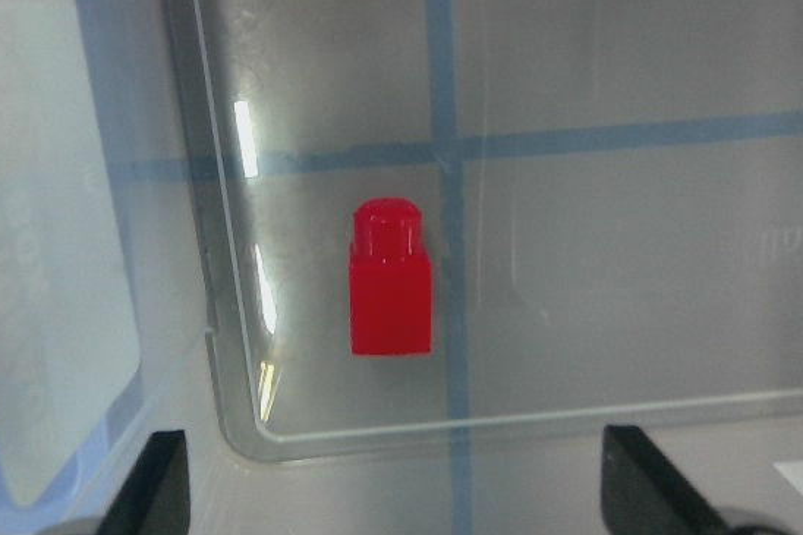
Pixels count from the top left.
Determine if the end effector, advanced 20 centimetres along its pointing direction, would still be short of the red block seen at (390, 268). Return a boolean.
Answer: False
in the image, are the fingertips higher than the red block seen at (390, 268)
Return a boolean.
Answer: False
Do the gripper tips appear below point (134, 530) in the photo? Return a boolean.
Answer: False
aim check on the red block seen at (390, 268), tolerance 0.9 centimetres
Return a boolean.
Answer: False
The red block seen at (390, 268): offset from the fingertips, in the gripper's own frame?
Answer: Right 0.6 centimetres, up 2.1 centimetres, forward 9.4 centimetres
